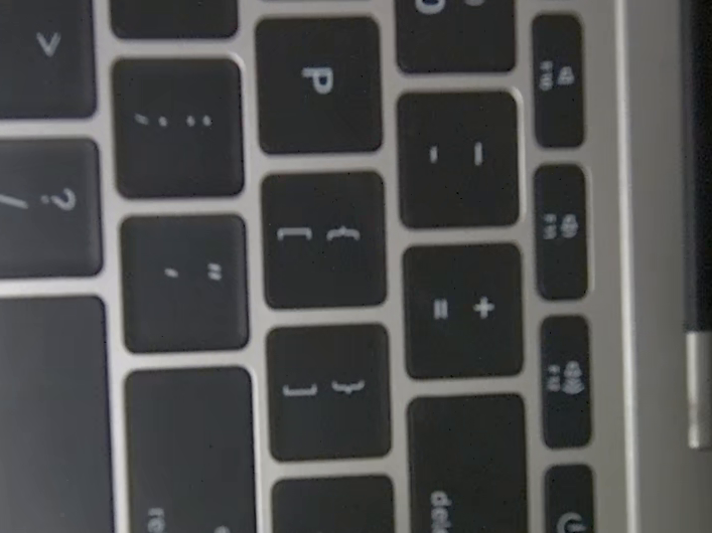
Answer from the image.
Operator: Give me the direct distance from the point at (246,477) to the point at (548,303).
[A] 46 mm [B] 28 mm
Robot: A
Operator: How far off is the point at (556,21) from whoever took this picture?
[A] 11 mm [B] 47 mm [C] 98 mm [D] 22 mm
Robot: C
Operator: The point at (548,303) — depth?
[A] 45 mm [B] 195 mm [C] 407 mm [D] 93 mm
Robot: D
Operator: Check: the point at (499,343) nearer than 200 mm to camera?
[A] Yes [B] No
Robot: A
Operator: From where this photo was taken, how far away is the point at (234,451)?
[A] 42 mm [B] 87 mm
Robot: B
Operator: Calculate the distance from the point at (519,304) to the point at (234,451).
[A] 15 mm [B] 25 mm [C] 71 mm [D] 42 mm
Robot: D
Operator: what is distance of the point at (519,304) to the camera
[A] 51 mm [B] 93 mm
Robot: B
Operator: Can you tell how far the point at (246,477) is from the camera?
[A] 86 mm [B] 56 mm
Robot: A
